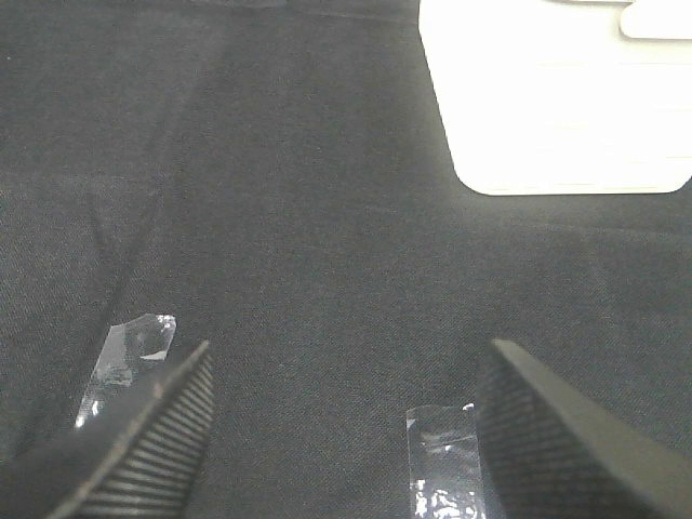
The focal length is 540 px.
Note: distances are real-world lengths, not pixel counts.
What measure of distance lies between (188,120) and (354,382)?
31.4 centimetres

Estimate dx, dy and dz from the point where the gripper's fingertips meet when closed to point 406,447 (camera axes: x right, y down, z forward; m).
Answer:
(0.038, 0.100, 0.227)

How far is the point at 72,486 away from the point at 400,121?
0.53 meters

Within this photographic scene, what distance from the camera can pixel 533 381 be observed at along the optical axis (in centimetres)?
9.7

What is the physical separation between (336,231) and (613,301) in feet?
0.75

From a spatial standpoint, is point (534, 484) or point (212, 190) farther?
point (212, 190)

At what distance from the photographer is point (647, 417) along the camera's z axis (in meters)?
0.37

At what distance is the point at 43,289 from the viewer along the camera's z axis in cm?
40.0

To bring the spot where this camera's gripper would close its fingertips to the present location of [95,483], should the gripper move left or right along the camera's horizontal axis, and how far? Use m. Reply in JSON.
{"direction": "left", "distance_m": 0.031}

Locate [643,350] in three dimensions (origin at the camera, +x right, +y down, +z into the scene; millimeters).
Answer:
(222, 82, 407)

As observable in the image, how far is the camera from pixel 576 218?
48.9 cm

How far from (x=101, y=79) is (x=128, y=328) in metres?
0.31

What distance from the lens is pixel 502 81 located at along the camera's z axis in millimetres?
395

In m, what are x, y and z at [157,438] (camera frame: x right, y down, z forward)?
(-0.031, 0.033, 0.090)

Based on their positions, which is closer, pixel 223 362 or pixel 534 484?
pixel 534 484

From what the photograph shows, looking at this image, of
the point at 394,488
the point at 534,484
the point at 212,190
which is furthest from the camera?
the point at 212,190

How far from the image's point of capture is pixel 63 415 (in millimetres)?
343

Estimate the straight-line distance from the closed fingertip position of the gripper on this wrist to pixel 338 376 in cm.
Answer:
26.1

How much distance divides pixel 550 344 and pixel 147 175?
363mm

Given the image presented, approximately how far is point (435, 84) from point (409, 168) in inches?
4.84

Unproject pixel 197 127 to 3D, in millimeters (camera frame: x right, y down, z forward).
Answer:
(-145, -111, 529)

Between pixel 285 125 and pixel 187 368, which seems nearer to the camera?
pixel 187 368

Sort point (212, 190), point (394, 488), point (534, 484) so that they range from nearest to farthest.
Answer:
point (534, 484)
point (394, 488)
point (212, 190)

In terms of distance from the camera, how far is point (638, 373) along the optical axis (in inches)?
15.53

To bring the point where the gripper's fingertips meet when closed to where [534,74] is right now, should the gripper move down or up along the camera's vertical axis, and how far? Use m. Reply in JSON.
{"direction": "up", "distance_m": 0.149}

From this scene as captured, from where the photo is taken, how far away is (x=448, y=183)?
1.664 feet

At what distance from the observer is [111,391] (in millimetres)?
355
